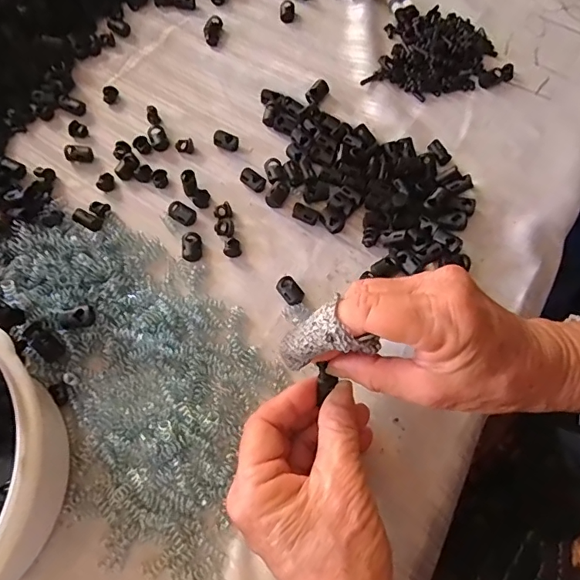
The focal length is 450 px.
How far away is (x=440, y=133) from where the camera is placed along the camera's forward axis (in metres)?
0.371

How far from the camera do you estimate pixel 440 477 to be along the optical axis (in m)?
0.272

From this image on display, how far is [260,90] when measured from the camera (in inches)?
15.47

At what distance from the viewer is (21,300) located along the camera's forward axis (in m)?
0.288

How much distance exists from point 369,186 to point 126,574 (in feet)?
0.980

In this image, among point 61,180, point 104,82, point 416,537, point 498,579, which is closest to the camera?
point 416,537

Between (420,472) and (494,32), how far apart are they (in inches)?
15.19

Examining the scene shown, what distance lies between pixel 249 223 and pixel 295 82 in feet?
0.470

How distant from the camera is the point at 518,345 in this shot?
213mm

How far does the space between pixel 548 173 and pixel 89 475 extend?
0.383 meters

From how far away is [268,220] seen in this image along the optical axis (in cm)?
34.6

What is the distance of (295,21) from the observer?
16.87 inches

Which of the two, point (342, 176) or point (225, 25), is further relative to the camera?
point (225, 25)

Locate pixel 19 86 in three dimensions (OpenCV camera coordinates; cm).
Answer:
(-22.2, -16.7, 37.3)

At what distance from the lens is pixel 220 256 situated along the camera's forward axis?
0.331 meters

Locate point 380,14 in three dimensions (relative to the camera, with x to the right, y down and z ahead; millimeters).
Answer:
(85, -260, 427)

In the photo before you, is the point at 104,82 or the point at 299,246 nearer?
the point at 299,246

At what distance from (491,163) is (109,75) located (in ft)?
1.090

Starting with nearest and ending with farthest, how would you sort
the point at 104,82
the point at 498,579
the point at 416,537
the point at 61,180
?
the point at 416,537 < the point at 498,579 < the point at 61,180 < the point at 104,82

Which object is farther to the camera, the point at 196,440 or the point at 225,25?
the point at 225,25

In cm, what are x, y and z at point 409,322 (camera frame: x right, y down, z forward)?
(5.3, 1.4, 20.2)

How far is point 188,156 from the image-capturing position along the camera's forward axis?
0.368 m

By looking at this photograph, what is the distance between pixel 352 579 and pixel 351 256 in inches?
8.18
